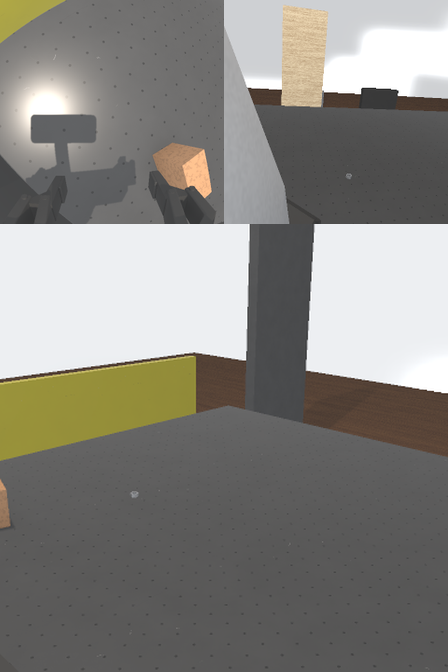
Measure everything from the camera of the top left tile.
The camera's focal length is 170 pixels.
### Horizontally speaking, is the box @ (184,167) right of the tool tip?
yes

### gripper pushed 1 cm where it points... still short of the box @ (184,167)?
yes

